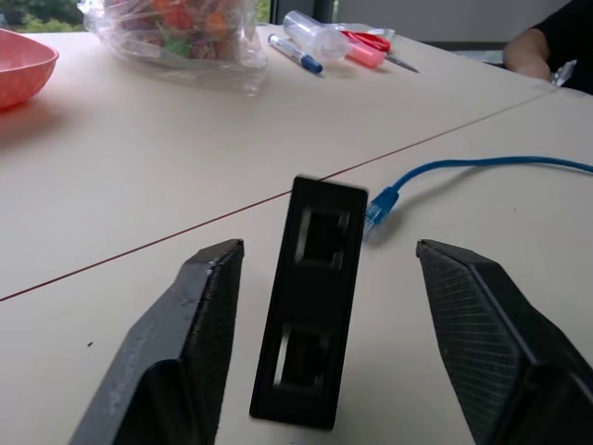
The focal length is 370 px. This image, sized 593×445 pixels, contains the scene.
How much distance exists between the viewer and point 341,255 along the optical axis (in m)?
0.087

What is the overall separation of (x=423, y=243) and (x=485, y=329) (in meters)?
0.038

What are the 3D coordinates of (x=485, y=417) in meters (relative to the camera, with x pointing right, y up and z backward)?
(0.035, -0.036, -0.066)

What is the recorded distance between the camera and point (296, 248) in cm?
8.7

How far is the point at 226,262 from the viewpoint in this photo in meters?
0.085

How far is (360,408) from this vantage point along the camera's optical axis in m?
0.097

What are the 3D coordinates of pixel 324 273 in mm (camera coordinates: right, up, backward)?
(7, -12, -86)

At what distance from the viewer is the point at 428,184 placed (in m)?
0.229

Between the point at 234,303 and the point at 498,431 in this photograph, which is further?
the point at 234,303

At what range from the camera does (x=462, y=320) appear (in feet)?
0.249

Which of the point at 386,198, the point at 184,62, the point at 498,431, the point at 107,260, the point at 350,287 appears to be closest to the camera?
the point at 498,431

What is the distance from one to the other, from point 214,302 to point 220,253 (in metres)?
0.016

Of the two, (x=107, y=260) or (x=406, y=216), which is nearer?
(x=107, y=260)

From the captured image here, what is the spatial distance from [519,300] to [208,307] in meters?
0.058

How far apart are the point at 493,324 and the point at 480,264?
0.015 m

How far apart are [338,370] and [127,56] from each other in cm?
33.1

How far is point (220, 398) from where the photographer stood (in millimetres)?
81

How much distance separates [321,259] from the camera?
3.44 inches

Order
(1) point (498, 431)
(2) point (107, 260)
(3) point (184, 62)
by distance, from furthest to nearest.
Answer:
(3) point (184, 62) → (2) point (107, 260) → (1) point (498, 431)

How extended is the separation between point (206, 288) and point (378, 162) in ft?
0.623

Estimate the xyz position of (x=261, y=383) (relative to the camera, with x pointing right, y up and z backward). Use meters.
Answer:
(-0.008, -0.035, -0.081)

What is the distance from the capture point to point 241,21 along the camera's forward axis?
336 millimetres

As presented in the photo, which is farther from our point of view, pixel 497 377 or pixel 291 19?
pixel 291 19
